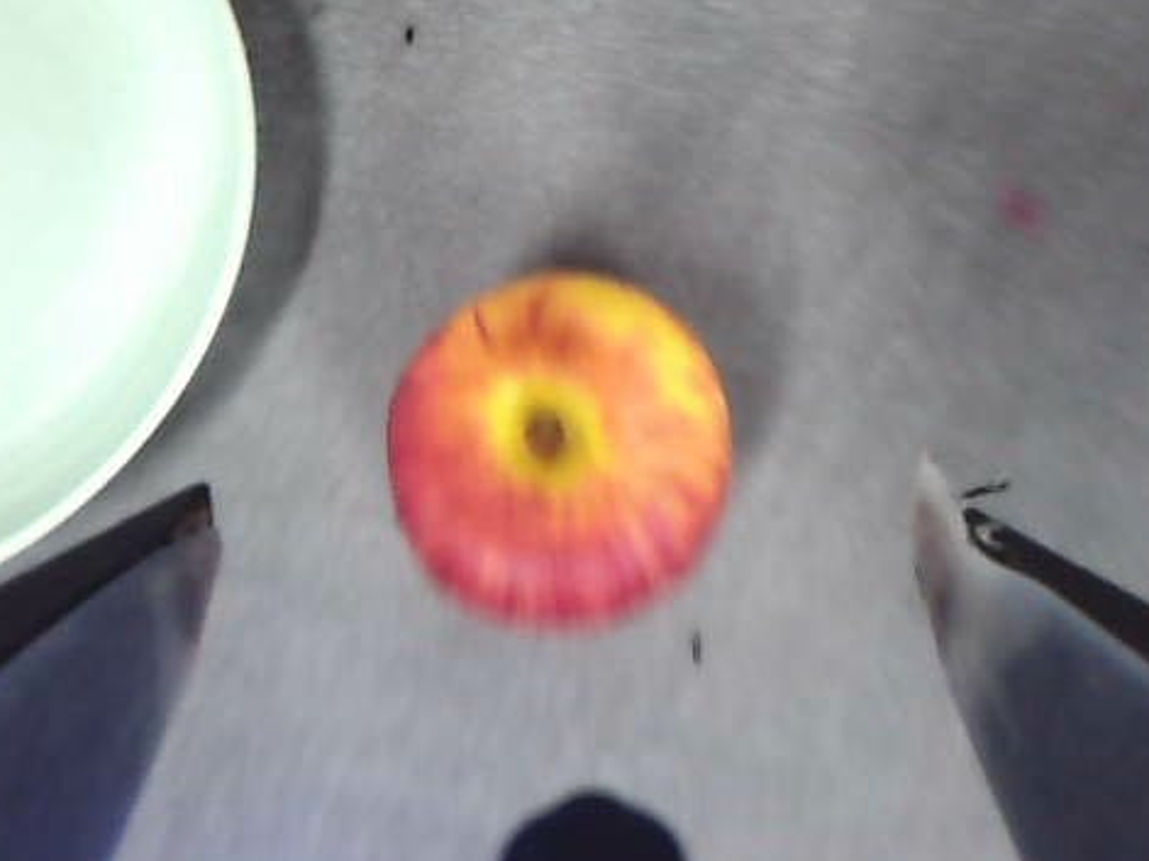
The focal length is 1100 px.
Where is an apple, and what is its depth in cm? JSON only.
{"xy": [559, 418], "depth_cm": 20.7}
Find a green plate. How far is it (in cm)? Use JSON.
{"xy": [15, 93], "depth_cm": 27.1}
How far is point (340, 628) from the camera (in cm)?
26.0
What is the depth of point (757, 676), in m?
0.260
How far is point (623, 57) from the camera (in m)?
0.279
